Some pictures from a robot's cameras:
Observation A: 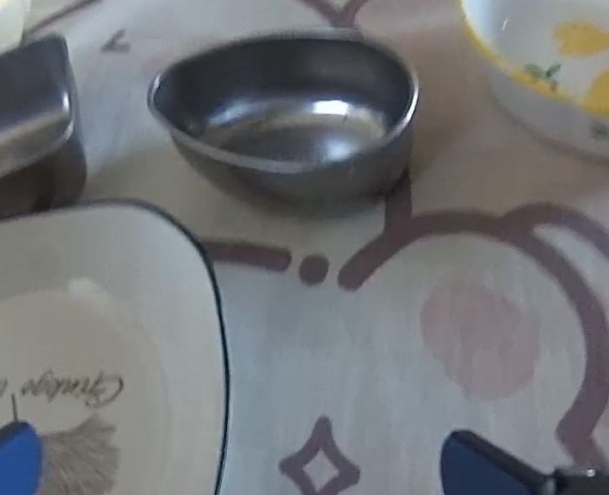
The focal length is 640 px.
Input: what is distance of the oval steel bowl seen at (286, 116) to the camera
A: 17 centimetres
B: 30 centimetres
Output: B
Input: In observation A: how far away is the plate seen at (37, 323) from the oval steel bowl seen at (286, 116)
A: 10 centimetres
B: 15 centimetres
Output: B
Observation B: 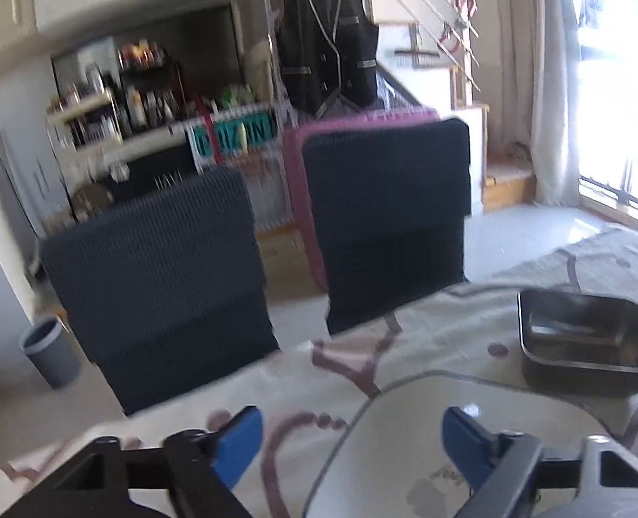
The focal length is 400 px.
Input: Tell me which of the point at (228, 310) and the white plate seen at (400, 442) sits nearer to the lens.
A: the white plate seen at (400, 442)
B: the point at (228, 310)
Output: A
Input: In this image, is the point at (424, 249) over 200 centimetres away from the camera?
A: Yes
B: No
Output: B
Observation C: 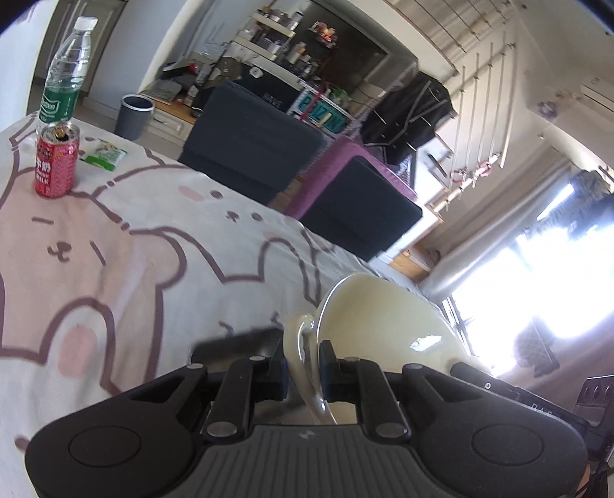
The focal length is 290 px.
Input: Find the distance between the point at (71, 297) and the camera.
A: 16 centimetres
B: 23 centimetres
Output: B
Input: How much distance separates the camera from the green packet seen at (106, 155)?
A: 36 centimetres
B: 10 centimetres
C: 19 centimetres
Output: A
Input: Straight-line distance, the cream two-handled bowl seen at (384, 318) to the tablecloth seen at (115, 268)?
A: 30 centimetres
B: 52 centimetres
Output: A
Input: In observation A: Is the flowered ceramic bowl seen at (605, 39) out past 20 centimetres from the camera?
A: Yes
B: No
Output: A
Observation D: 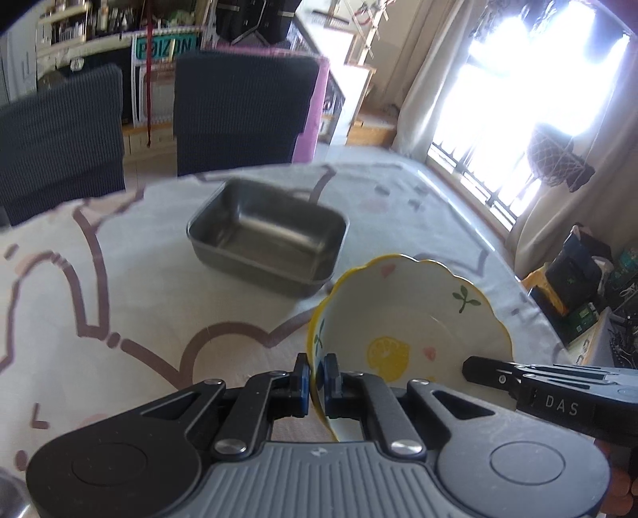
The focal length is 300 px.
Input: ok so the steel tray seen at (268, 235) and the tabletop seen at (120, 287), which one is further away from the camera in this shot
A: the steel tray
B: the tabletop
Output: A
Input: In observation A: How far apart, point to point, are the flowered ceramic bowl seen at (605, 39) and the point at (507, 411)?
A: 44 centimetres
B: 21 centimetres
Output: B
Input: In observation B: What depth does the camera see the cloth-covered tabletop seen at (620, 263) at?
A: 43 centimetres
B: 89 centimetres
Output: A
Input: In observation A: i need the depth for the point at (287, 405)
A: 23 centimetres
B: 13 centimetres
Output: A
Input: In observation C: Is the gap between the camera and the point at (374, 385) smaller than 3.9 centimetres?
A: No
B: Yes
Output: A
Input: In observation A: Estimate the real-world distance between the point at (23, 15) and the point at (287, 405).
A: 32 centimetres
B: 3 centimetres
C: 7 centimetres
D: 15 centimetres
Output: A
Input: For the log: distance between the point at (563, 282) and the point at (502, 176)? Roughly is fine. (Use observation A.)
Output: 6 centimetres
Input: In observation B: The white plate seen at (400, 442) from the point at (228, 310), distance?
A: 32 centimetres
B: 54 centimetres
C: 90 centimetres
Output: B
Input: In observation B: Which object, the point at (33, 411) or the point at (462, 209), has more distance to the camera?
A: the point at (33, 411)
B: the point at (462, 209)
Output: A
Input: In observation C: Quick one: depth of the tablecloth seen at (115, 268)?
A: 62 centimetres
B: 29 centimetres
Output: B
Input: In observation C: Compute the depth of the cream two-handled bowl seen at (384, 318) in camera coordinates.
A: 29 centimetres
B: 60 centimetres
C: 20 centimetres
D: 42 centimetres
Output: C
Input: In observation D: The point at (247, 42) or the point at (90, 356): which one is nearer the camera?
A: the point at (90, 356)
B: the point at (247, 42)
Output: A
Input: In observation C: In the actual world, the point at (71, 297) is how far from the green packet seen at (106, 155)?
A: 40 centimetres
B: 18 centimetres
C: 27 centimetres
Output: C
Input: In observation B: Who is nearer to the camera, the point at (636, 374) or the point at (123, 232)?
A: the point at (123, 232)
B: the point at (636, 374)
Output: B
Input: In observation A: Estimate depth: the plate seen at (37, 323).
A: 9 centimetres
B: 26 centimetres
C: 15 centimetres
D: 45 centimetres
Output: B
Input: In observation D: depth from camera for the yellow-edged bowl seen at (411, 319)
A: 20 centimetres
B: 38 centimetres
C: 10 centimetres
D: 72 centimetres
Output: A
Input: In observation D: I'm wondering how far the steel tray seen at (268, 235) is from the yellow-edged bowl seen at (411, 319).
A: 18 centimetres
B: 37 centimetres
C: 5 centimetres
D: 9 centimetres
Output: A
